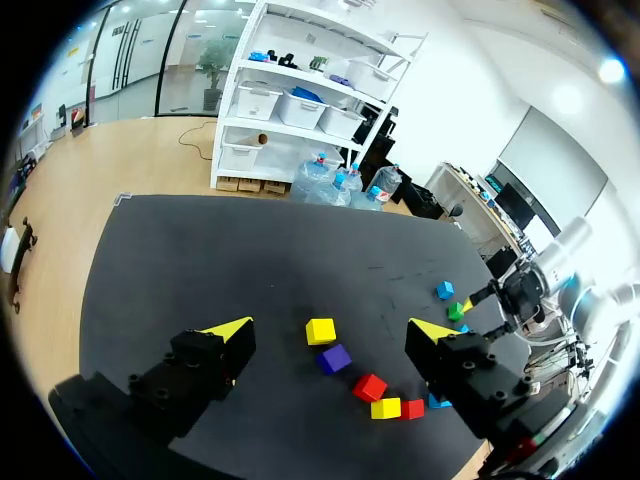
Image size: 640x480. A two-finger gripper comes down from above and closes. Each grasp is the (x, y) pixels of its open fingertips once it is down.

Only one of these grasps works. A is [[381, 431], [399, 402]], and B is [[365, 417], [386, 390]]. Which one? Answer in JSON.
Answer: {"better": "B", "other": "slips"}

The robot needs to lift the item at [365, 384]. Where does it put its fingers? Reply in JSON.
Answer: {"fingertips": [[362, 371], [383, 423]]}

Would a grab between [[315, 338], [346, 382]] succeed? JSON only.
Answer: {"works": false, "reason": "blocked"}

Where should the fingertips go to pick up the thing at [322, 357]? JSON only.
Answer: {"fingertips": [[310, 370], [349, 352]]}

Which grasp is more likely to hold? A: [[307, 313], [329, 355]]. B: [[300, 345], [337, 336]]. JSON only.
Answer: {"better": "B", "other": "blocked"}

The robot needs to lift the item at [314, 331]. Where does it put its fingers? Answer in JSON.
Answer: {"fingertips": [[294, 335], [339, 333]]}

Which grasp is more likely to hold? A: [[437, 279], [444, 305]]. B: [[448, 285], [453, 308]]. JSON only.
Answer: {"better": "A", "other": "slips"}

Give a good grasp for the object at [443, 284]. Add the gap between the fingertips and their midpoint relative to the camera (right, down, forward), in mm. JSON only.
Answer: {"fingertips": [[436, 282], [449, 302]], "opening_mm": 62, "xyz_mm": [278, 118, 454]}

